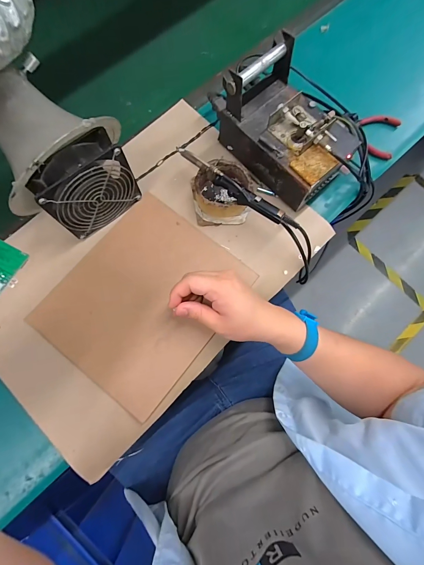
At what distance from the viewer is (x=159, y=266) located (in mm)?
416

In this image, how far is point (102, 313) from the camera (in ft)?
1.274

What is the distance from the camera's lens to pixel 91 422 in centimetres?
36.8

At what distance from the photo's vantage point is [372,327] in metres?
1.198

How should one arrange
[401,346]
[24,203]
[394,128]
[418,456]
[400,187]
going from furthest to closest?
[400,187] > [401,346] > [394,128] > [24,203] > [418,456]

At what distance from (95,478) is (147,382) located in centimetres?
13.6

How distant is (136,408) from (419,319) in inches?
50.26

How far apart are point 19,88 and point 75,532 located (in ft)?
3.017

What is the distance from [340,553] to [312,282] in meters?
1.155

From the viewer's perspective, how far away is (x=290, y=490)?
0.895 feet

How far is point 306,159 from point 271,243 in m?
0.127

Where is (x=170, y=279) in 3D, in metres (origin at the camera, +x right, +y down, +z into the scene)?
(-0.061, -0.005, 0.411)

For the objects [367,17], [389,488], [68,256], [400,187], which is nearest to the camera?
[389,488]

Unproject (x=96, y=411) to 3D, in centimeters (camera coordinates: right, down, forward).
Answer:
(-15.4, 17.2, 37.0)

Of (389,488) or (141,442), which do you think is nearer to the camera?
(389,488)

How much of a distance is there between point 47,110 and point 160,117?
212 millimetres

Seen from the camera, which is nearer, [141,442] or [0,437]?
[0,437]

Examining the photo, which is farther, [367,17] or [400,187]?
[400,187]

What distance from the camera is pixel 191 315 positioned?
350 millimetres

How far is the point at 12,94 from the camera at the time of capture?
31.0cm

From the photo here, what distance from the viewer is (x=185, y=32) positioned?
21.08 inches

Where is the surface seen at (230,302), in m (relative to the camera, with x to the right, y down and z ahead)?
(0.023, 0.024, 0.334)

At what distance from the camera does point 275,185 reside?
1.407 ft
